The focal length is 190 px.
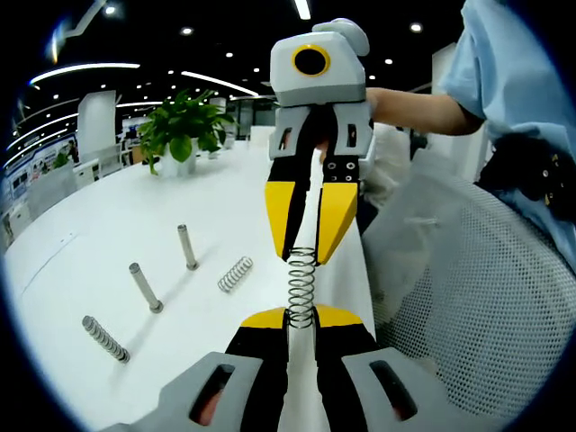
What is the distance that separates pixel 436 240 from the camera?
186 mm

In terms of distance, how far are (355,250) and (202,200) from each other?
0.337 metres

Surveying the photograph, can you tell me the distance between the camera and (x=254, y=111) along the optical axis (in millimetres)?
4964

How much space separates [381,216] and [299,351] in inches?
9.41

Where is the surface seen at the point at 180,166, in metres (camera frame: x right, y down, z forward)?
(-0.398, -0.178, 0.556)

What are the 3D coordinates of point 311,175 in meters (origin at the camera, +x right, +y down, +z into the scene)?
(0.054, -0.144, 0.631)

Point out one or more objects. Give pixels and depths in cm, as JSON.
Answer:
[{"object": "loose spring", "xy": [235, 274], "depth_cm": 20.2}]

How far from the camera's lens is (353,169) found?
0.112m

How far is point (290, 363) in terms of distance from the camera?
12.4cm

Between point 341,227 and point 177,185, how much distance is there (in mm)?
543

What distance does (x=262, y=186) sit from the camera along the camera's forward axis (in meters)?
0.497

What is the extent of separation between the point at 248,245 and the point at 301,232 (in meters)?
0.089

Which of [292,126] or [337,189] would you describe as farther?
[292,126]

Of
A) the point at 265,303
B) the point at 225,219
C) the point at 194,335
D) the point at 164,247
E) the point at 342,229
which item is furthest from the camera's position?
the point at 225,219

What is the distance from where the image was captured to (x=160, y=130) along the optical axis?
442 mm

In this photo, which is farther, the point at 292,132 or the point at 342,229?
the point at 292,132

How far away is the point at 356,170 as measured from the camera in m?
0.111

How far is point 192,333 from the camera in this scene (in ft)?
0.440
